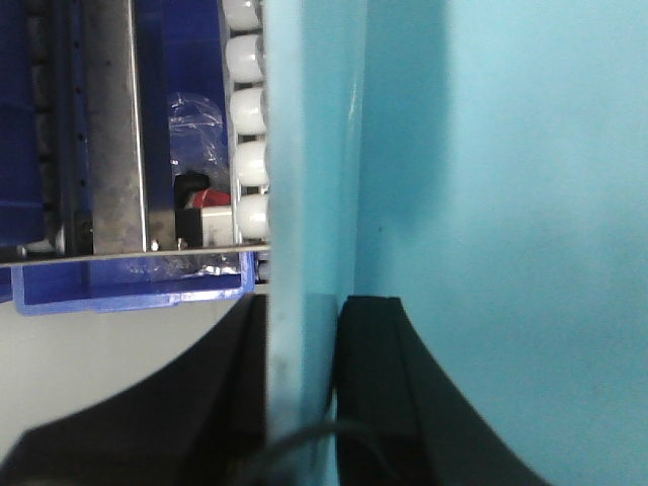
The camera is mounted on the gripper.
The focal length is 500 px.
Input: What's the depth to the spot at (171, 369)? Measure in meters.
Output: 0.082 m
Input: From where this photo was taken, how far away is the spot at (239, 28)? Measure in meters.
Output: 0.233 m
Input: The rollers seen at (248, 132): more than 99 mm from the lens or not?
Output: Yep
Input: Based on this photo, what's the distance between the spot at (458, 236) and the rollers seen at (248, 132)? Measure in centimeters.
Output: 10.0 cm
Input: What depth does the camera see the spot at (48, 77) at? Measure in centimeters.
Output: 29.1 cm
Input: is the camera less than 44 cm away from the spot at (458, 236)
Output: Yep
